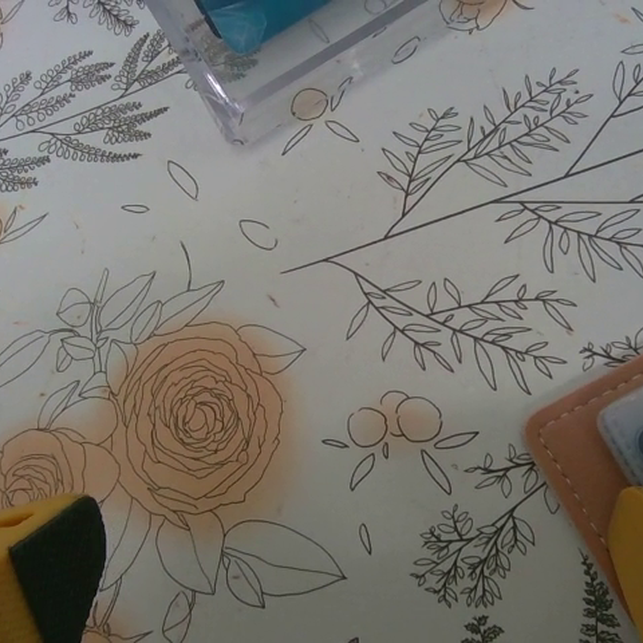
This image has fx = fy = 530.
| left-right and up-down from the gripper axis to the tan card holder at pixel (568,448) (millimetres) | 41 right, then 7 up |
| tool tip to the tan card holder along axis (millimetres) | 11 |
